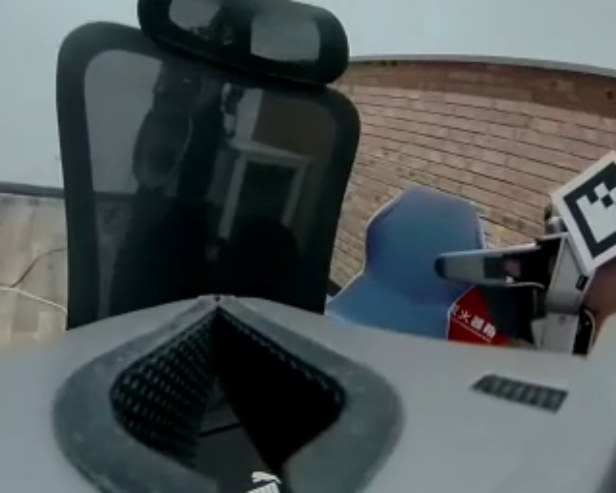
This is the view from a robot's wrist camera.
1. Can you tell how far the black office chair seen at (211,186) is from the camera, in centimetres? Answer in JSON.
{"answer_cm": 38.7}
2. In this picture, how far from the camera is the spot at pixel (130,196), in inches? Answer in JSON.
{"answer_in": 12.3}
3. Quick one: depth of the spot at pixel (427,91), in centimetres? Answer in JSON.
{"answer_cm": 136.4}
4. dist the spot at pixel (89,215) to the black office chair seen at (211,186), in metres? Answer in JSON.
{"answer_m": 0.170}
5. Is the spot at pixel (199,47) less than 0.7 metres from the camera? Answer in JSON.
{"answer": true}
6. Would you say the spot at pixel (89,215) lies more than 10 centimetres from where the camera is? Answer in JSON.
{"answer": true}
